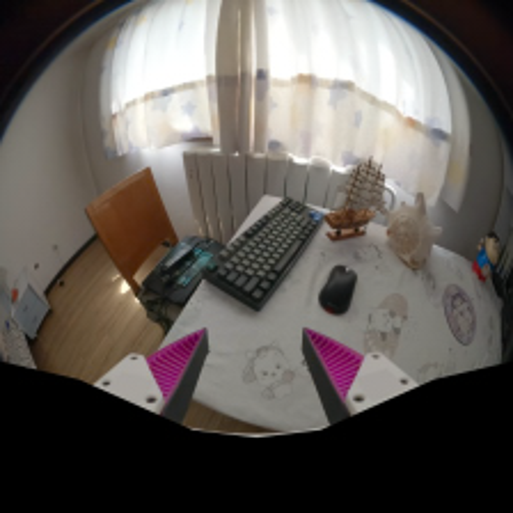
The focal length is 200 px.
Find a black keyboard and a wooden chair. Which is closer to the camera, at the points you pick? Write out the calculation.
Black keyboard: at (273, 250), depth ≈ 42.5 cm
Wooden chair: at (129, 225), depth ≈ 65.0 cm
Comparison: 42.5 < 65.0
Answer: black keyboard
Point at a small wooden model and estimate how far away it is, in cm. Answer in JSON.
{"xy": [351, 214], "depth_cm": 46.2}
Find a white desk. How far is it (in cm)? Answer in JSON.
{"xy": [275, 344], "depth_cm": 31.1}
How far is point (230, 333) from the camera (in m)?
0.324
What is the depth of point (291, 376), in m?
0.271
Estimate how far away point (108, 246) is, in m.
0.571
